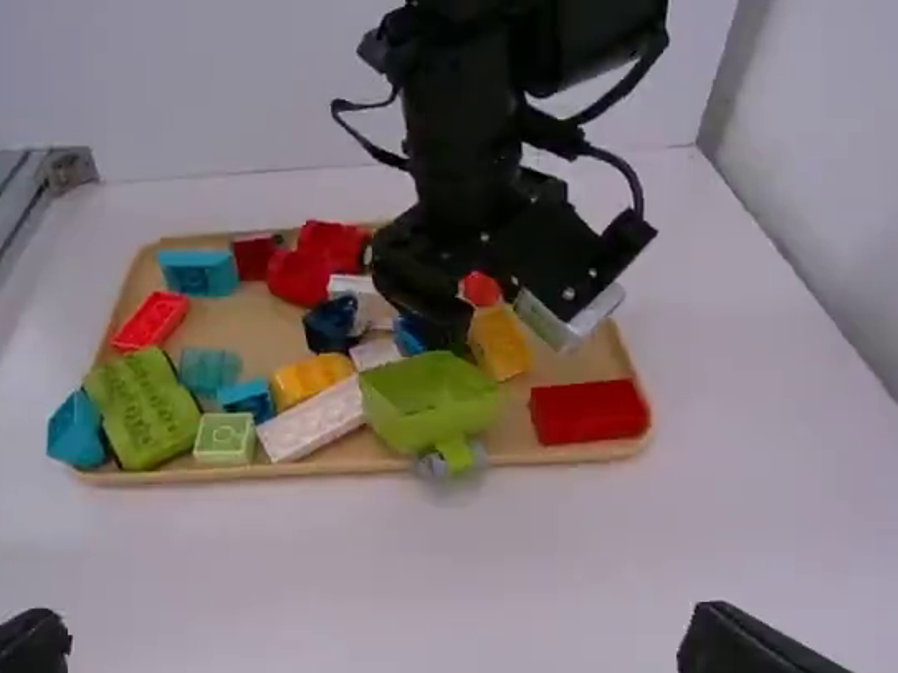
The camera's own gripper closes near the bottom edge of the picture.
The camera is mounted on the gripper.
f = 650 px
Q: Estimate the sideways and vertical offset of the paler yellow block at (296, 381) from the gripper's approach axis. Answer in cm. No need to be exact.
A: left 5cm, down 10cm
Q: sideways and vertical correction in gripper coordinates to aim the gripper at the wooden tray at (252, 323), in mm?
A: left 97mm, down 91mm
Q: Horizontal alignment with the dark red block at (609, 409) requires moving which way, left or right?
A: right
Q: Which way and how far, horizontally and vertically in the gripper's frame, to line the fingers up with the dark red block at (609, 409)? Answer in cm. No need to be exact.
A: right 14cm, down 10cm
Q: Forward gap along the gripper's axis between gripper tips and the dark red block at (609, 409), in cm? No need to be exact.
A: 29cm
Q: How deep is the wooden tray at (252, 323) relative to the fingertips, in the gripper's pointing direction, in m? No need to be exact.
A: 0.41m
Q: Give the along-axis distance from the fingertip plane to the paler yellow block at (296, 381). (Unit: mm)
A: 326mm
